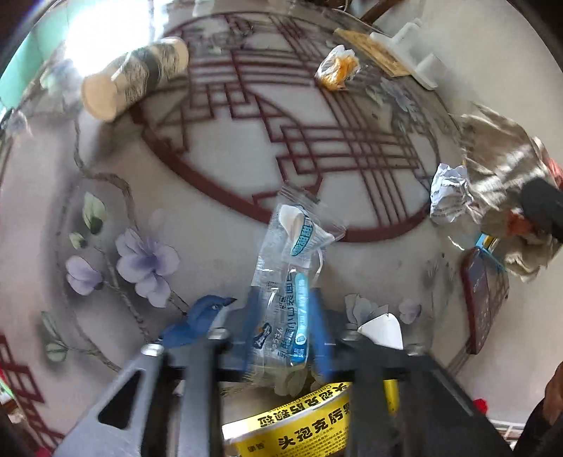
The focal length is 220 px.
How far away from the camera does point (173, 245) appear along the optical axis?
0.406ft

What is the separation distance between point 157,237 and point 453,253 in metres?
0.318

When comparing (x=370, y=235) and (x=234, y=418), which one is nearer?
(x=234, y=418)

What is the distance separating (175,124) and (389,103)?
285 mm

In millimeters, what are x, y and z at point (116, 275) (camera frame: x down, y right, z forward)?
(24, -105, 107)

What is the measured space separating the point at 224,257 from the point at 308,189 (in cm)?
8.0

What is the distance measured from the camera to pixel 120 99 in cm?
10.5

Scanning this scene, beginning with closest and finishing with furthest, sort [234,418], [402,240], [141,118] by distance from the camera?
1. [234,418]
2. [141,118]
3. [402,240]

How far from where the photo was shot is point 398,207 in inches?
7.59

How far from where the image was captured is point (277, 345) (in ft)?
0.334

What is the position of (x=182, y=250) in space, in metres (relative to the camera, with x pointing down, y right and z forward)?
(0.008, -0.062, 0.125)

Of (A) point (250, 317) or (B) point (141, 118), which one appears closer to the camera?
(A) point (250, 317)

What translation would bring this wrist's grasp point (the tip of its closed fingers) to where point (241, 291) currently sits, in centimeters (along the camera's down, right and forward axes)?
(-0.1, -2.5, 0.1)

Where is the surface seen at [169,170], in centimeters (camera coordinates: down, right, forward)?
(-4.7, -7.8, 13.2)

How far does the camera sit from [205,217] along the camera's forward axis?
0.439 ft

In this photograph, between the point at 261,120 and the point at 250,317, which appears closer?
the point at 250,317

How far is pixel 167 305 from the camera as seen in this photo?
11.5 cm

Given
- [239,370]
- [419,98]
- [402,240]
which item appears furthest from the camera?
[419,98]

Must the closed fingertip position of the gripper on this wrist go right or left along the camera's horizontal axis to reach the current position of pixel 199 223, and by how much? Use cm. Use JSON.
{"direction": "left", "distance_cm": 5.2}

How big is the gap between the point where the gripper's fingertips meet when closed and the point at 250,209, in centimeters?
5.9

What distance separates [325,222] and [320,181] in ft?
0.114

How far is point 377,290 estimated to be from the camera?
0.539ft

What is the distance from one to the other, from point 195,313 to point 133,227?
2.68 inches

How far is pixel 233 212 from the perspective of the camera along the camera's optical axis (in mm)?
140

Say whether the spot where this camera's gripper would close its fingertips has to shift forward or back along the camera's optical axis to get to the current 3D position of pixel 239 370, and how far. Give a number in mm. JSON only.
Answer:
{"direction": "back", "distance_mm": 69}

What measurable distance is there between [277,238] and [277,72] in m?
0.189

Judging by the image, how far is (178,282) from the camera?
0.120 meters
